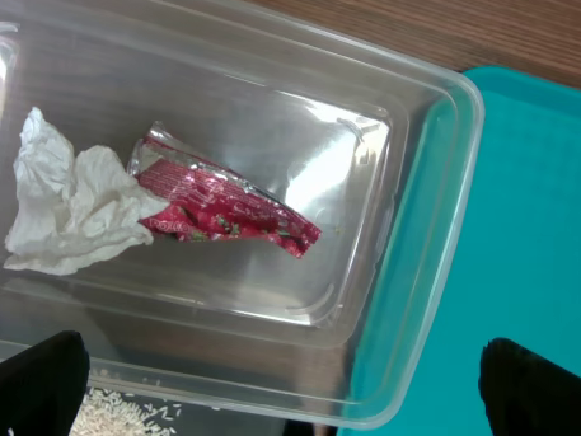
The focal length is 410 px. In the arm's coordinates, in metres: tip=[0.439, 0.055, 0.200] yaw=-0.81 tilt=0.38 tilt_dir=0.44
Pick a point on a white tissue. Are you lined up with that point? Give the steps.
White tissue: at (85, 202)
Going straight down, the gripper lands at: (250, 236)
Offset right in the image ≈ -0.096 m
Offset up in the image ≈ 0.022 m
Image right, in the arm's axes = (cos(yaw), sin(yaw)) = (cos(-0.81), sin(-0.81)) = (0.689, -0.724)
Image up, in the arm's axes = (-sin(yaw), cos(yaw)) = (0.724, 0.689)
Move = offset right · image right + offset up · image up = -0.096 · (0.689, -0.724) + 0.022 · (0.724, 0.689) = (-0.050, 0.085) m
Goal = tip + move = (0.439, 0.055) + (-0.050, 0.085) = (0.389, 0.140) m
Distance to move = √((-0.050)² + 0.085²) = 0.099 m
Lined up (within 0.02 m)? 0.099 ≥ 0.02, so no
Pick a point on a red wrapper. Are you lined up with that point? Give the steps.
Red wrapper: at (221, 209)
Going straight down, the gripper lands at: (250, 236)
Offset right in the image ≈ -0.018 m
Offset up in the image ≈ 0.019 m
Image right, in the arm's axes = (cos(yaw), sin(yaw)) = (cos(-0.81), sin(-0.81)) = (0.689, -0.724)
Image up, in the arm's axes = (-sin(yaw), cos(yaw)) = (0.724, 0.689)
Move = offset right · image right + offset up · image up = -0.018 · (0.689, -0.724) + 0.019 · (0.724, 0.689) = (0.001, 0.026) m
Goal = tip + move = (0.439, 0.055) + (0.001, 0.026) = (0.440, 0.081) m
Distance to move = √(0.001² + 0.026²) = 0.026 m
Lined up (within 0.02 m)? 0.026 ≥ 0.02, so no
